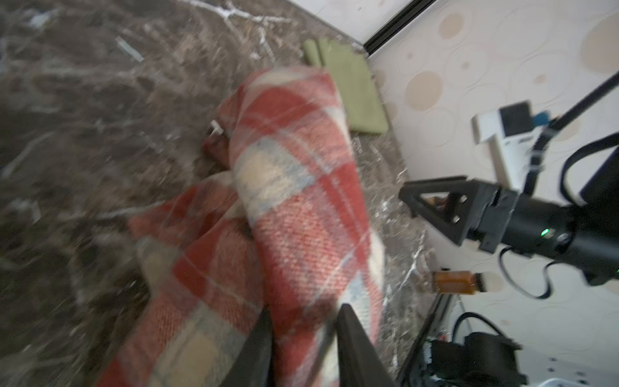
the spot at pixel (243, 43) depth (from camera): 33.4cm
distance camera to the spot at pixel (535, 209): 22.1cm
the spot at pixel (60, 264) / the spot at pixel (243, 43) distance: 32.8cm
